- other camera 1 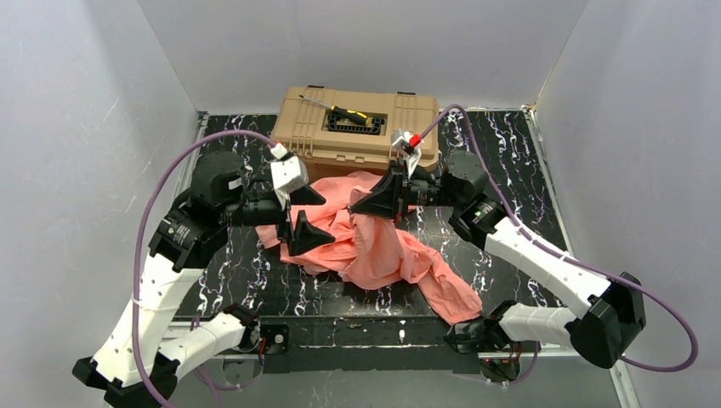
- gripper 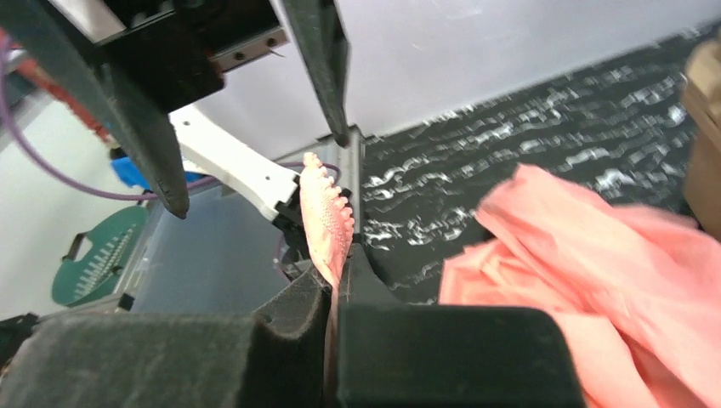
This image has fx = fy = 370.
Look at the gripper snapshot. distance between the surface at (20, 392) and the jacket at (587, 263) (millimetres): 384
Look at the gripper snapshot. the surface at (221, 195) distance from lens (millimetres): 860
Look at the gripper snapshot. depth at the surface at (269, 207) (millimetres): 479
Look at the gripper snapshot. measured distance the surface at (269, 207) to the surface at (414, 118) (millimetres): 391
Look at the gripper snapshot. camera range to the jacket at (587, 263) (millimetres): 333
